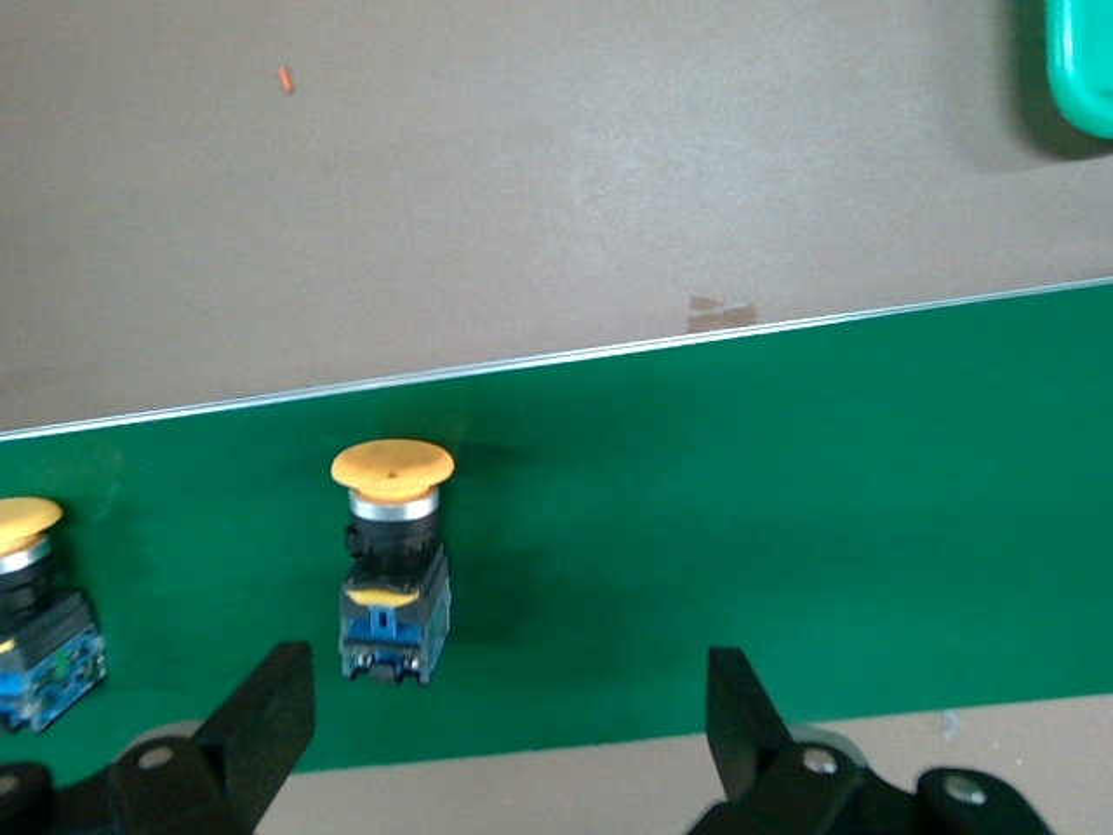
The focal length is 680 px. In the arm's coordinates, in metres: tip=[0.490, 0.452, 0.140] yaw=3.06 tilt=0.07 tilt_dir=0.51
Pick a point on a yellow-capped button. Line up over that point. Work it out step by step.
Yellow-capped button: at (395, 470)
Spot straight below the gripper: (542, 552)
Offset right in the picture ~ -0.045 m
Offset up in the picture ~ 0.035 m
Picture right, in the arm's axes = (cos(yaw), sin(yaw)) = (cos(3.06), sin(3.06)) = (-0.997, 0.082)
Picture up, in the arm's axes = (-sin(yaw), cos(yaw)) = (-0.082, -0.997)
Move = offset right * picture right + offset up * picture up = -0.045 * (-0.997, 0.082) + 0.035 * (-0.082, -0.997) = (0.042, -0.039) m
Target = tip + move = (0.490, 0.452) + (0.042, -0.039) = (0.532, 0.413) m
Length of the move = sqrt(0.042**2 + (-0.039)**2) = 0.057 m
Already lined up (within 0.02 m)? 0.057 >= 0.02, so no
